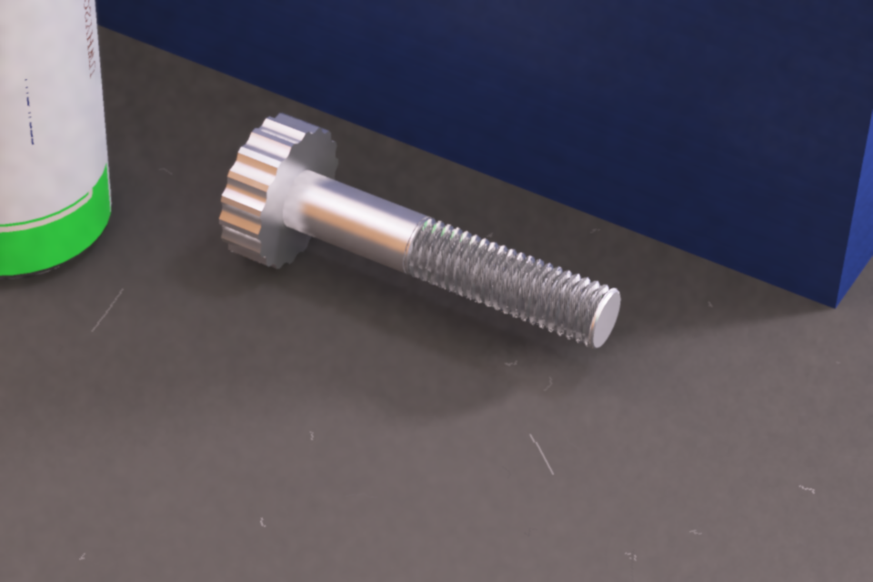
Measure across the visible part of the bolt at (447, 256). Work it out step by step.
Physical size ≈ 10.4 cm
Opposite edges: (229, 171), (614, 321)
Apparent size = √((614 - 229)² + (321 - 171)²) = 413 px
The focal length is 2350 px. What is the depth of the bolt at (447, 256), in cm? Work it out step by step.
Distance = focal length × physical size / apparent size = 2350 × 10.4 / 413 = 59.2 cm
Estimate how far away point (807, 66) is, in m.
0.57
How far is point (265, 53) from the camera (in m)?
0.66
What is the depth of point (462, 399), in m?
0.58
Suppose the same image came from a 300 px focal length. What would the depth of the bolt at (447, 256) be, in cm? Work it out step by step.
Distance = focal length × physical size / apparent size = 300 × 10.4 / 413 = 7.6 cm
